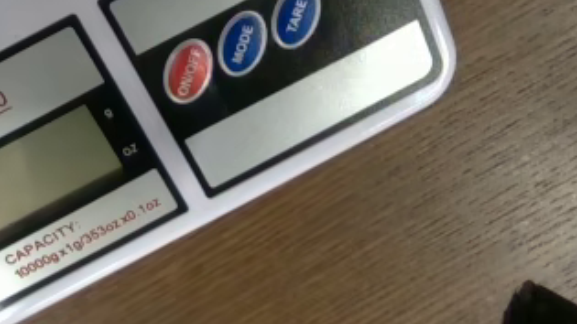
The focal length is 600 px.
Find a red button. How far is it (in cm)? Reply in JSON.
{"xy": [191, 61], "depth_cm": 14.0}
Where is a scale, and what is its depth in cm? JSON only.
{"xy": [44, 52], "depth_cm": 13.4}
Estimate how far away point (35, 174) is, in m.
0.142
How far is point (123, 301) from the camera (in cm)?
16.9
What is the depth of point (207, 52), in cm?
14.0
